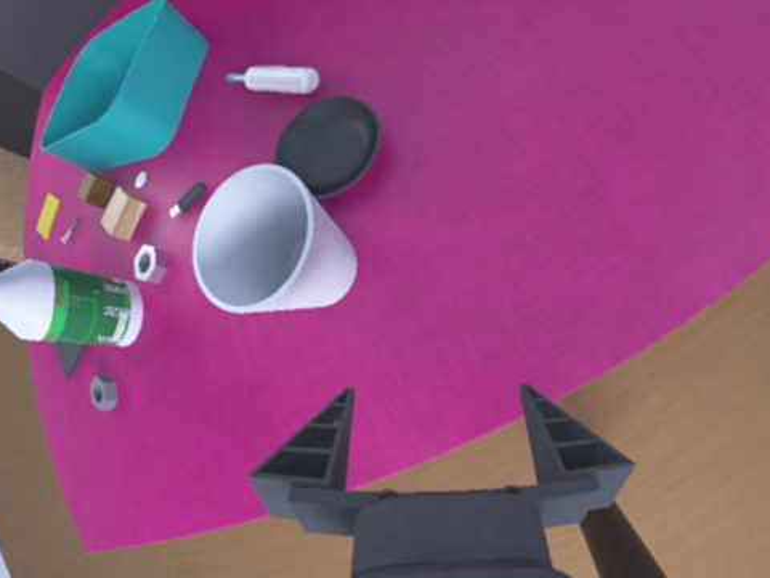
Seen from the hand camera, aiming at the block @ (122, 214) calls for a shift up.
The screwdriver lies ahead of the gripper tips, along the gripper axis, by 226 mm.
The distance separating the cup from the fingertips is 167 mm.
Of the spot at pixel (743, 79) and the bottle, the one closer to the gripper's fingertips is the bottle.
